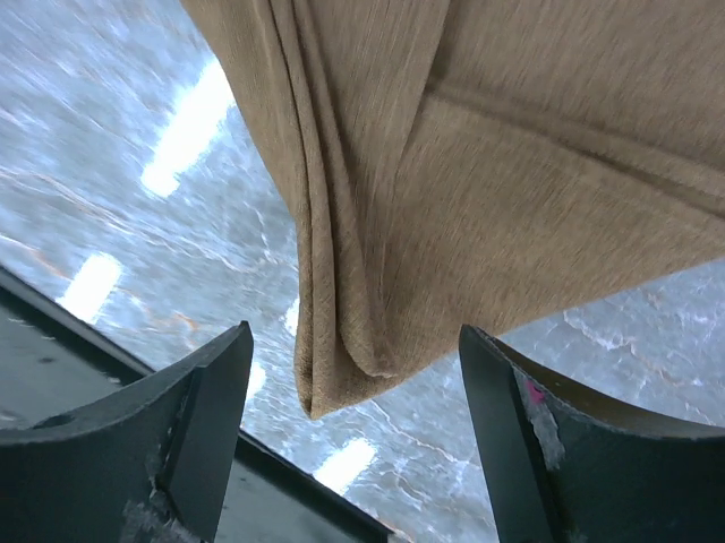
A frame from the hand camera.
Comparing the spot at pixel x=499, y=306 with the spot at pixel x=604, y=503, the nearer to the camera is the spot at pixel x=604, y=503.
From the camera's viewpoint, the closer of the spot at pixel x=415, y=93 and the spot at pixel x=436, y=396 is the spot at pixel x=415, y=93.
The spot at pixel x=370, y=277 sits twenty centimetres from the camera.
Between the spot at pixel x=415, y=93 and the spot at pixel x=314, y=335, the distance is eleven centimetres.
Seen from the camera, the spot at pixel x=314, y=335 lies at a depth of nineteen centimetres.
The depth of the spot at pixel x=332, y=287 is eighteen centimetres.
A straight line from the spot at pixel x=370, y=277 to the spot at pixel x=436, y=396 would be nine centimetres long.
